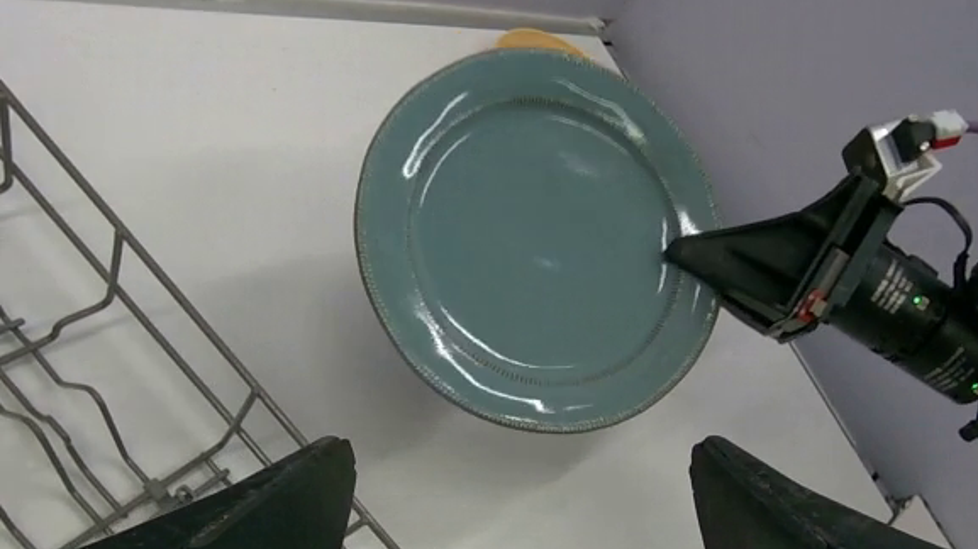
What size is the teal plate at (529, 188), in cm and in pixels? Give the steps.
Physical span ≈ 20.5 cm
Opposite edges: (533, 429), (540, 51)
Span in pixels = √((540 − 533)² + (429 − 51)²) = 378 px
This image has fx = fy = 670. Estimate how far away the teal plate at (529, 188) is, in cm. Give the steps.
Distance = focal length × physical span ÷ span in pixels = 670 × 20.5 ÷ 378 = 36.3 cm
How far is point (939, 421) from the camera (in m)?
0.76
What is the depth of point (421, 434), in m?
0.47
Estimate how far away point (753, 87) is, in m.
0.80
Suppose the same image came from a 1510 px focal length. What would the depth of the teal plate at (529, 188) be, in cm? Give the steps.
Distance = focal length × physical span ÷ span in pixels = 1510 × 20.5 ÷ 378 = 81.9 cm
